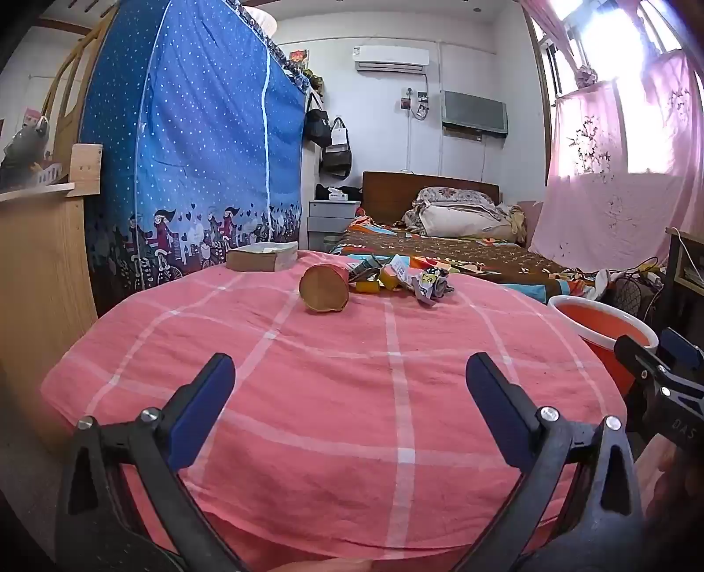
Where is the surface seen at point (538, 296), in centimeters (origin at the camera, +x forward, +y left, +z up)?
(68.6, -59.5, -5.0)

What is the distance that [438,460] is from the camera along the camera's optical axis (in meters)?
0.111

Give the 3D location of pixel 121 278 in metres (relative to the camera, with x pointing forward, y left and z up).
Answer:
(0.616, 0.693, 0.007)

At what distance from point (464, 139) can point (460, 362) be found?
2873 mm

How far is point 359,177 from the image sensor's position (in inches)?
103.49

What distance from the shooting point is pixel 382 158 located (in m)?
2.545

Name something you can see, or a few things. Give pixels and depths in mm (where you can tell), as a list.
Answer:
- blue dotted wardrobe (193, 145): 706 mm
- pink checked cloth (334, 396): 160 mm
- brown box (262, 257): 406 mm
- wooden shelf (39, 246)
- red paper cup (325, 288): 275 mm
- bed (444, 246)

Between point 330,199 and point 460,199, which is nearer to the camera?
point 460,199

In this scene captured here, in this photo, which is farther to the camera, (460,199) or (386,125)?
(386,125)

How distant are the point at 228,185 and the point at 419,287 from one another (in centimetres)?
92.3

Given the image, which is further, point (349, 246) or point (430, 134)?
point (430, 134)

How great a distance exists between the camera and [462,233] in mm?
1971

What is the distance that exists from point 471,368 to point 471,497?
0.230 ft

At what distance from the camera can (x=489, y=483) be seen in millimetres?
93

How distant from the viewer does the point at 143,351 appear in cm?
16.2

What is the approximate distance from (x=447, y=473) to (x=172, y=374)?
0.177 meters

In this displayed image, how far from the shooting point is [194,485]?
84 mm

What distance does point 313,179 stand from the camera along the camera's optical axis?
7.728 feet
